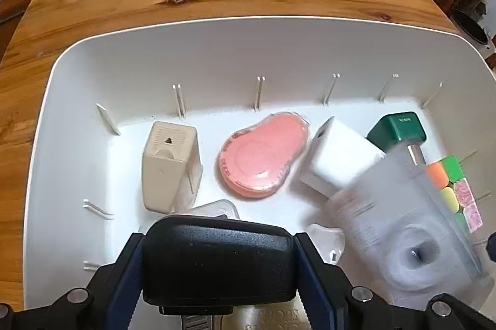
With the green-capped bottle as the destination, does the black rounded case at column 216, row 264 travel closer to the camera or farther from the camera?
Farther.
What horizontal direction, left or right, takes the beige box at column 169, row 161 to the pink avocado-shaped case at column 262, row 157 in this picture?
Right.
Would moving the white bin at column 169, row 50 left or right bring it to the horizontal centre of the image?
Right.
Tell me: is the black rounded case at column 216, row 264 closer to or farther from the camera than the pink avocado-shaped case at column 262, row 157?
Closer.
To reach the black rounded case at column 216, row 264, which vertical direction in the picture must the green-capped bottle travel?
Down.
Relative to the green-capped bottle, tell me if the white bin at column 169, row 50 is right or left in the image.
Left.
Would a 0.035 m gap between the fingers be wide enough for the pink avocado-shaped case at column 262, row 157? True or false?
False.
